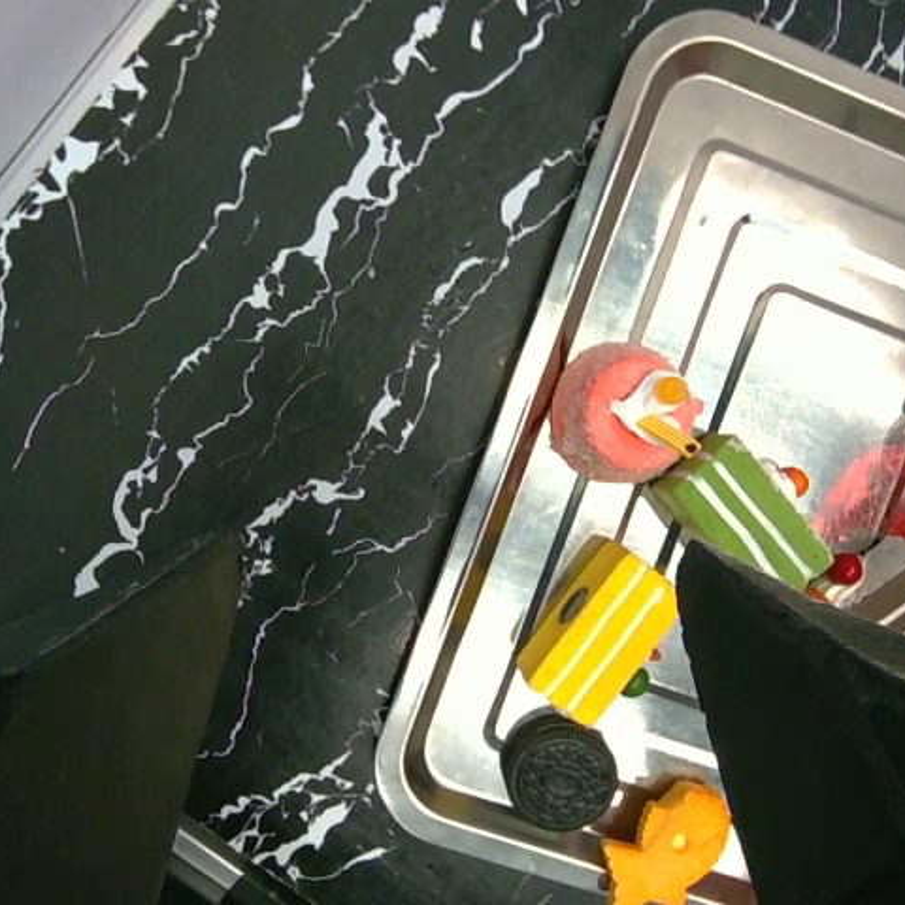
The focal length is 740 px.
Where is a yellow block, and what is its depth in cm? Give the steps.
Location: (613, 613)
Edge pixels: (549, 697), (647, 563)
Size in pixels = √((647 - 549)² + (697 - 563)²) = 166 px
Physical size ≈ 6.2 cm
Distance = focal length · physical size / size in pixels = 740 · 6.2 / 166 = 27.6 cm
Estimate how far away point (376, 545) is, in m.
0.299
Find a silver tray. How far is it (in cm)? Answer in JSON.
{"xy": [785, 212], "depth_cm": 29.8}
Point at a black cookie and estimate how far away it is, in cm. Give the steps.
Location: (559, 764)
Edge pixels: (541, 717), (578, 828)
Size in pixels = √((578 - 541)² + (828 - 717)²) = 117 px
Physical size ≈ 4.7 cm
Distance = focal length · physical size / size in pixels = 740 · 4.7 / 117 = 29.7 cm
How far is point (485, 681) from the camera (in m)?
0.305
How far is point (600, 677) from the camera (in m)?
0.278
